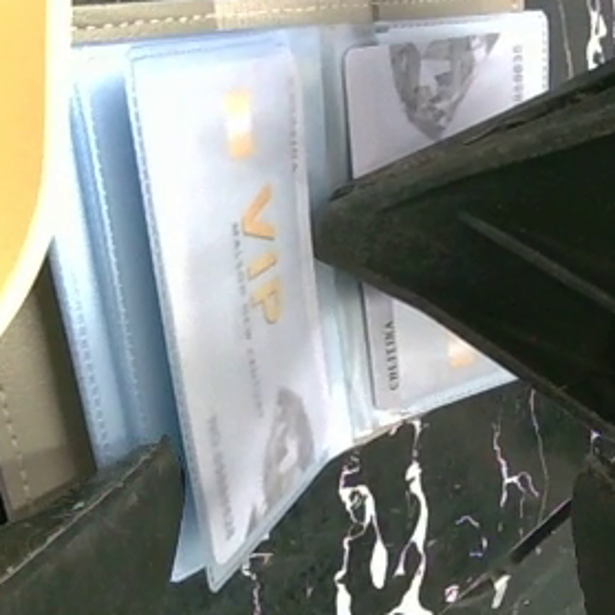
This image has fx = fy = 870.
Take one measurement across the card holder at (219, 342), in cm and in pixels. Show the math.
Actual span ≈ 9.3 cm
Opposite edges: (294, 28), (310, 482)
Span in pixels = √((310 - 294)² + (482 - 28)²) = 454 px
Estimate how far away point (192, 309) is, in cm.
14.7
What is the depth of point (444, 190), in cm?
16.2
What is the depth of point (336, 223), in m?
0.175
